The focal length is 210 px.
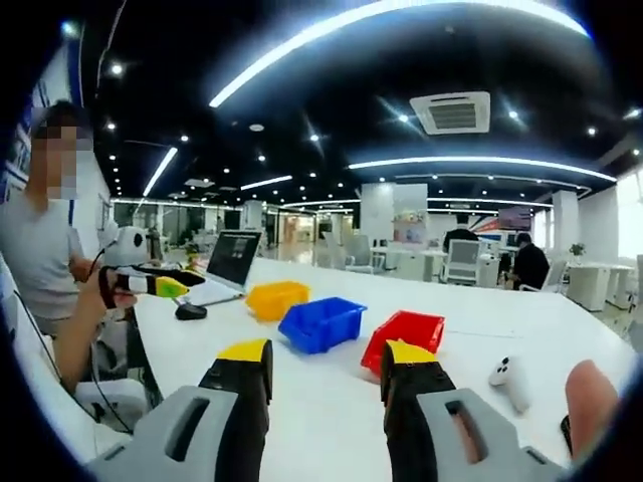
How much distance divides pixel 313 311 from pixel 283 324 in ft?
0.295

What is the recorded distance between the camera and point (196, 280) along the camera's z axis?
0.296m

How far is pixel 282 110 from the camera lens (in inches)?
98.25

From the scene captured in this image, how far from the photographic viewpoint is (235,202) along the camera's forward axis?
5136 millimetres

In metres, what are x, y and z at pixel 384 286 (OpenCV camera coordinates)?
(0.276, 0.207, 0.963)

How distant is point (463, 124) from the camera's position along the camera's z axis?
1856 mm

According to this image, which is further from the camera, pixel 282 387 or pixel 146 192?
pixel 146 192

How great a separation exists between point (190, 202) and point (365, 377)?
625.4 cm

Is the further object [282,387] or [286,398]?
[282,387]

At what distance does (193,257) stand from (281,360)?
1019 mm

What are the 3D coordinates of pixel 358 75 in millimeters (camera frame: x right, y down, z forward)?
(344, -1783, 1726)

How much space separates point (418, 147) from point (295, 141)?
2153 millimetres

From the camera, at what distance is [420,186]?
3.914 m

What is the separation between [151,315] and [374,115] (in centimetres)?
307.5

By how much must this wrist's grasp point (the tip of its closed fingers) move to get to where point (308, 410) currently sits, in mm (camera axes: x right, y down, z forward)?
(-35, 182, 104)

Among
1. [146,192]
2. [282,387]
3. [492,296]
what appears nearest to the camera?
[282,387]

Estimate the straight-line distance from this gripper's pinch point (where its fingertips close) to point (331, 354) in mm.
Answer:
317

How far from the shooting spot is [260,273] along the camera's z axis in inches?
44.95

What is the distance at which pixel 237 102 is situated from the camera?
7.234 feet

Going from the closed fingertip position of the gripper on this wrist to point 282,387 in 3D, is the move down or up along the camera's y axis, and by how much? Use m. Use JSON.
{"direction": "down", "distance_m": 0.178}

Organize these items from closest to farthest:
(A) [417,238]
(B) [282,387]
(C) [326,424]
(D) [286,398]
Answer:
(C) [326,424]
(D) [286,398]
(B) [282,387]
(A) [417,238]

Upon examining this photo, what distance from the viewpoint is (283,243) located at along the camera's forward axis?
5.003 m

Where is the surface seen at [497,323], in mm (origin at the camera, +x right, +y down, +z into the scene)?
(522, 246, 451)

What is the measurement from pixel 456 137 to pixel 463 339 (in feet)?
10.995

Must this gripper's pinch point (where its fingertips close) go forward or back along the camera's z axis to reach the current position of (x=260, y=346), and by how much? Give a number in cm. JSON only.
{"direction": "back", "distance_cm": 3.4}

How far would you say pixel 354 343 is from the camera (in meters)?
0.439

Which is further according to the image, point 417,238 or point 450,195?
point 450,195
